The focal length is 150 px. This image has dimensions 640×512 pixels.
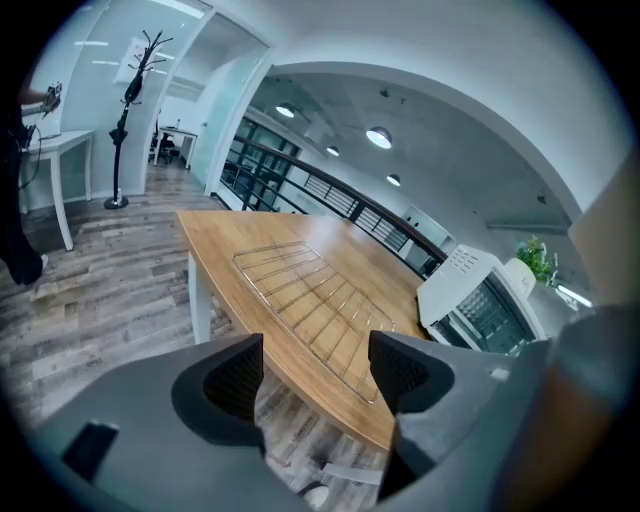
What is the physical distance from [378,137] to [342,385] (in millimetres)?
3346

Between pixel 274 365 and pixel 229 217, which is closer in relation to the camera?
pixel 274 365

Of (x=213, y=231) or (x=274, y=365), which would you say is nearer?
(x=274, y=365)

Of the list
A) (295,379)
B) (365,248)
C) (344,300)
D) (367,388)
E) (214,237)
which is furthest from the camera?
(365,248)

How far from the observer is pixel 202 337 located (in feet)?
1.530

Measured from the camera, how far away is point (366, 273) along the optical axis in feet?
1.564

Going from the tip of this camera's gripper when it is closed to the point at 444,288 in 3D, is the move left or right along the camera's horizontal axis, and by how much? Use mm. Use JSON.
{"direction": "right", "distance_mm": 369}

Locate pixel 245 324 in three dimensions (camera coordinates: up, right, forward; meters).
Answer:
(-0.083, -0.090, 0.167)

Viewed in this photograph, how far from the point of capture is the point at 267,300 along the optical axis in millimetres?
212

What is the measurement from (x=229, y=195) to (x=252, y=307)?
2.609m

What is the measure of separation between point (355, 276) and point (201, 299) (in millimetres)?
448

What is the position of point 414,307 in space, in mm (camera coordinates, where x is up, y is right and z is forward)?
(-178, 338, 469)

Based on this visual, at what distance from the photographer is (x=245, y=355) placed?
0.064 m

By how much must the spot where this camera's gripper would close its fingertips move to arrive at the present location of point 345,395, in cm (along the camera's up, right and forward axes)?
(-12.2, 2.6, 4.1)

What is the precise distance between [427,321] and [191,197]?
270.7cm

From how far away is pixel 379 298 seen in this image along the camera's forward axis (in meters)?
0.392

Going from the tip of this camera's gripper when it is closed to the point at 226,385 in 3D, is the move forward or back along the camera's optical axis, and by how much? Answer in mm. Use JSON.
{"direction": "back", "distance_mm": 63}

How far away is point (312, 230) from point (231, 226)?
28.4 centimetres

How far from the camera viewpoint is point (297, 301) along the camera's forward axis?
242 millimetres

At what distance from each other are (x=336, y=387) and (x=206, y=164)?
2.880m

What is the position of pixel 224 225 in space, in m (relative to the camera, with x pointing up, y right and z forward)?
(0.069, -0.204, 0.292)

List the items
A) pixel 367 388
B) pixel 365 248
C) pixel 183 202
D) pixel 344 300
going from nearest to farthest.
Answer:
pixel 367 388 < pixel 344 300 < pixel 365 248 < pixel 183 202

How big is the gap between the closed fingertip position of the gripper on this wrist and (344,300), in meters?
0.205

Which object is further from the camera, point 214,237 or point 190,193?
point 190,193

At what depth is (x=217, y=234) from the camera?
26.0 cm

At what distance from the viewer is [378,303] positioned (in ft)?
1.206

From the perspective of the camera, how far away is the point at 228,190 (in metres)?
2.250
